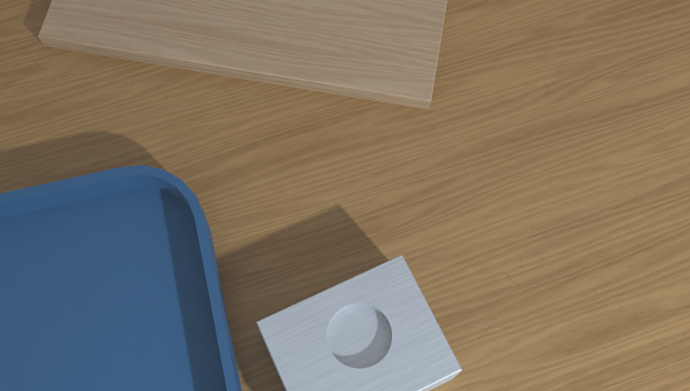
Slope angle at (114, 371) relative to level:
0°
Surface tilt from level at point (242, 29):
0°
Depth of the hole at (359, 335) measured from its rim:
0.006 meters
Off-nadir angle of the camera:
21°
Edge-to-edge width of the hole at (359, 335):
0.027 meters
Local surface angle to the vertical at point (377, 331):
90°
